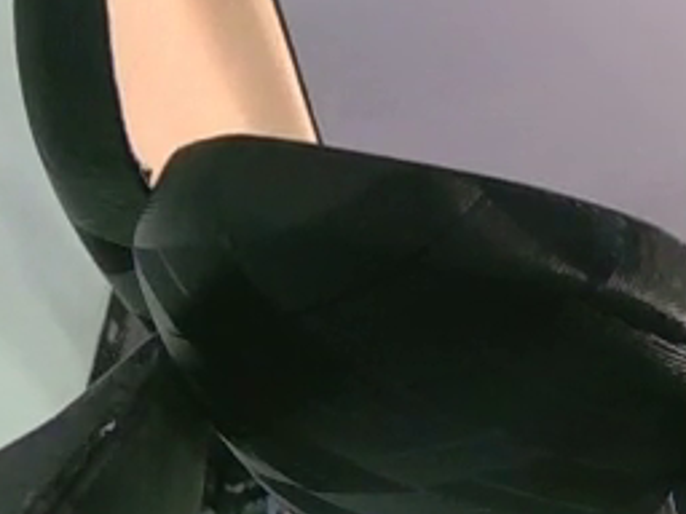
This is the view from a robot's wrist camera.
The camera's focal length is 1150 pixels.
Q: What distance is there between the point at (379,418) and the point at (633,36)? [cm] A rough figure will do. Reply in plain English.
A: Close to 77 cm.
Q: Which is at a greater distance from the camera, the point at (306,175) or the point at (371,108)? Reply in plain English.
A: Looks like the point at (371,108).
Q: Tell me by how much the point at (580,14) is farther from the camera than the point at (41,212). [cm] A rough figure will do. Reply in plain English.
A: That's about 27 cm.
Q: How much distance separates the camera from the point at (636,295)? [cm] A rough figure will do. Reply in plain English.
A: The camera is 10 cm from the point at (636,295).
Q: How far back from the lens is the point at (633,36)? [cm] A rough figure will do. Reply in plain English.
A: The point at (633,36) sits about 83 cm away.
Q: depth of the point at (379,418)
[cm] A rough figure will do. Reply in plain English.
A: I'd estimate 11 cm.
